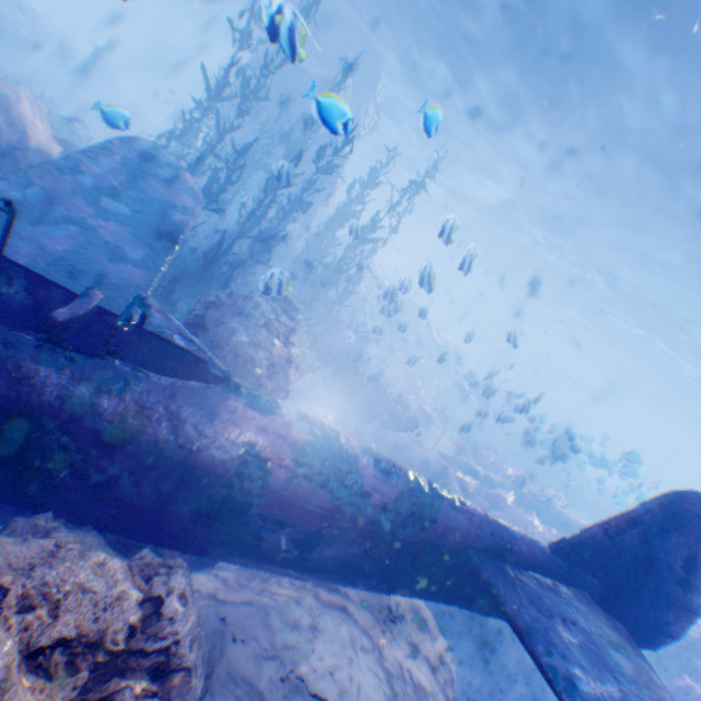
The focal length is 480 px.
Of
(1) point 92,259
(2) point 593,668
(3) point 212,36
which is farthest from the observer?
(3) point 212,36

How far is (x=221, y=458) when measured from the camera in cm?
356

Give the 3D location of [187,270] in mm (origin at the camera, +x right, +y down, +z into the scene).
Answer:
(-3750, -1908, 11404)

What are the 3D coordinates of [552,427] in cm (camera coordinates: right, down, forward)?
(772, 290, 1795)

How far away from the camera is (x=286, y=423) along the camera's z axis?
12.4 feet

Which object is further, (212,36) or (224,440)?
(212,36)

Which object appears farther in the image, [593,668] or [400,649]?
[400,649]

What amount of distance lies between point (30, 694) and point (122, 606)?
1.63ft

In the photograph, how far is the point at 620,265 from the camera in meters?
24.9

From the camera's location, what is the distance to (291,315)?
5.94 meters

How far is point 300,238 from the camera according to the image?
22.1 m

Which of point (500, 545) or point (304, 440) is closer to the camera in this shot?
point (304, 440)

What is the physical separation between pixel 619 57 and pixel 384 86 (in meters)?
16.8

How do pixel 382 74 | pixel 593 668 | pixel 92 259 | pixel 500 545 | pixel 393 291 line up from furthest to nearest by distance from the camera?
pixel 382 74, pixel 393 291, pixel 92 259, pixel 500 545, pixel 593 668

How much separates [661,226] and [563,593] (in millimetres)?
19521

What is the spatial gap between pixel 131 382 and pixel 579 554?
4137mm

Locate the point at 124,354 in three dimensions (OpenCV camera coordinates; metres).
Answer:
(-1.53, 0.01, 3.43)

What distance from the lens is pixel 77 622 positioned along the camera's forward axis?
89.3 inches

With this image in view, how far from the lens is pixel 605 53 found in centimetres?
1295

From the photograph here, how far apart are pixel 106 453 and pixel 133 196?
5.82m

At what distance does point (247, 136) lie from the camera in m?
23.1

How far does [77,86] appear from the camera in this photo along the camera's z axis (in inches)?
1341

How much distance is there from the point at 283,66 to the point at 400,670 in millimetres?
12665
